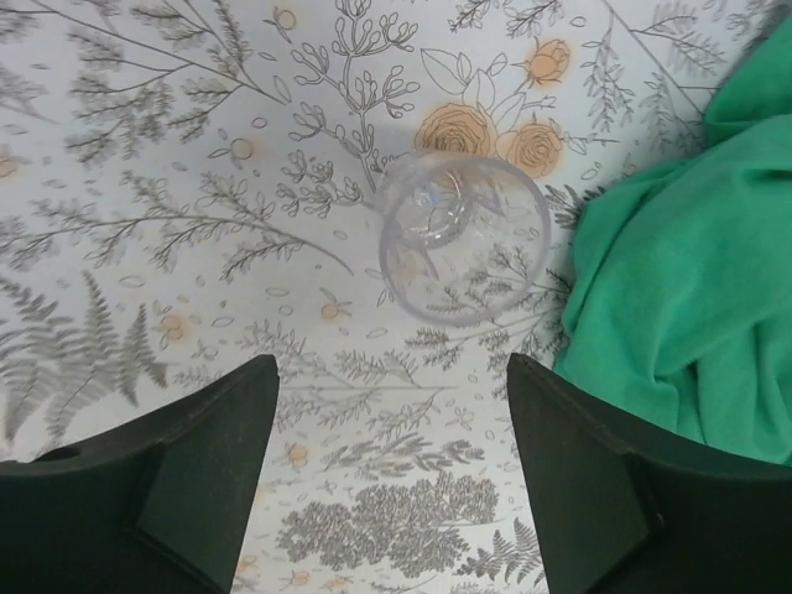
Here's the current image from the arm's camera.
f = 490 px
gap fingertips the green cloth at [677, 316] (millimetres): 155
